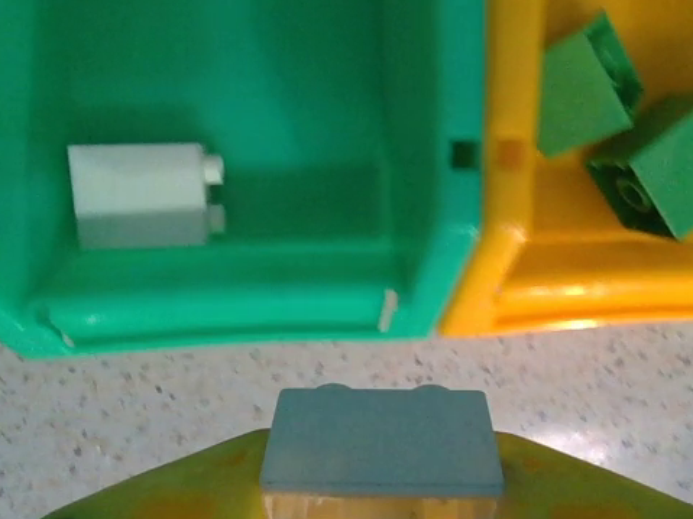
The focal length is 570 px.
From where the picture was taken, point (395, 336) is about 6.7 in away.
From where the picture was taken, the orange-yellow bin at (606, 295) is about 6.4 in away.
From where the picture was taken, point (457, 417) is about 3.4 in away.
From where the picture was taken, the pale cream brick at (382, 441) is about 3.2 in away.
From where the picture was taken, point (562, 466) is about 3.0 in away.
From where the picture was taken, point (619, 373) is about 8.5 in away.
